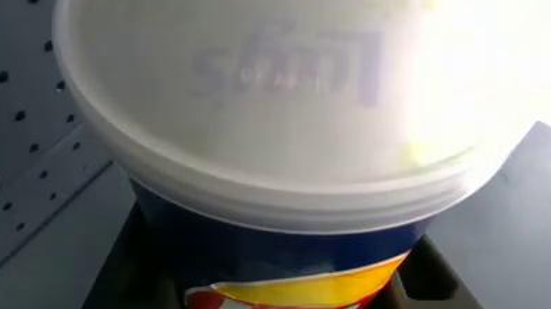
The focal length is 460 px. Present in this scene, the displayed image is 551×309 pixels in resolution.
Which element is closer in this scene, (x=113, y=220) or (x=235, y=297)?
(x=235, y=297)

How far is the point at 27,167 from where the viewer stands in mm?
236

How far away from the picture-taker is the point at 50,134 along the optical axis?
0.242 m

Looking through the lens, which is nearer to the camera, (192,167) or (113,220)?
(192,167)

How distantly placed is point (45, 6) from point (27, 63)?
0.091 feet

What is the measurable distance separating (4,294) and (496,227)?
300mm

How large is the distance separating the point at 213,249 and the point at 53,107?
20.9 cm

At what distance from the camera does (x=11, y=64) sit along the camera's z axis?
0.651 feet

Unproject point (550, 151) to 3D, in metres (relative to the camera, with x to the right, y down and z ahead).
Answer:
(0.200, -0.002, 0.355)

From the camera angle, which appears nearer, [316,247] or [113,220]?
[316,247]

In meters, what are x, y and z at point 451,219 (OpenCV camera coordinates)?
(0.114, 0.043, 0.305)

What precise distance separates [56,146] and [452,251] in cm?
24.6

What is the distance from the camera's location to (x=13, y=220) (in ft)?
0.802

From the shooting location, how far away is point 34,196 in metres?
0.251

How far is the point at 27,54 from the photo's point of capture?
0.204 m

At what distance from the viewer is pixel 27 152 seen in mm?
232

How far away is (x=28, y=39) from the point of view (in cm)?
20.1

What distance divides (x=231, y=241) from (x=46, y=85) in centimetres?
20.4

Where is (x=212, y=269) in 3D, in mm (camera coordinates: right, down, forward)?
(-9, 17, 65)

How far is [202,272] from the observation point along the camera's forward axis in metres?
0.067

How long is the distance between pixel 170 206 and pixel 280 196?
0.052 feet
